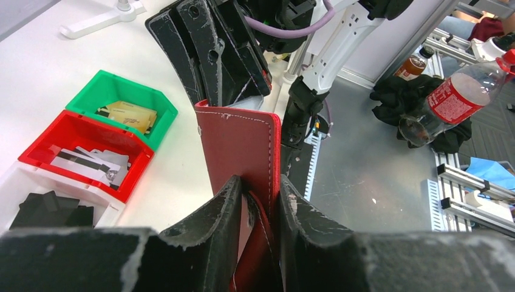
Compute the distance along the gripper's forward axis from the finger tips to the red card holder @ (240,142). Use inches. Answer in JSON.
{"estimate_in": 0.3}
The gripper needs to line up with the red card holder @ (240,142); what side-to-side move does that take in inches? Answer in JSON. Use signs: + is left.
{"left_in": 0.4}
